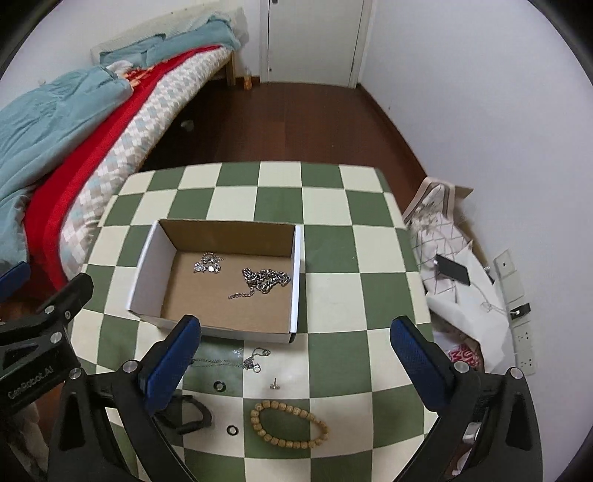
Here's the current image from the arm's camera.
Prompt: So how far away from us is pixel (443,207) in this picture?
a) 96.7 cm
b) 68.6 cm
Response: b) 68.6 cm

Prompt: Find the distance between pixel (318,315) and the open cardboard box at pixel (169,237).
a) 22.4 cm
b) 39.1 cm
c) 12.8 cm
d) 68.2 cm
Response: a) 22.4 cm

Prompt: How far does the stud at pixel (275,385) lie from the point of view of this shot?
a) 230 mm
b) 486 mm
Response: a) 230 mm

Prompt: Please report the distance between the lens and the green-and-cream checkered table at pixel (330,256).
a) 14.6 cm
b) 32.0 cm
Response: b) 32.0 cm

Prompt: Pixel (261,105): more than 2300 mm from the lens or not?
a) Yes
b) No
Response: b) No

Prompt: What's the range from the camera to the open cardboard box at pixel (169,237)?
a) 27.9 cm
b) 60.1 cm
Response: a) 27.9 cm

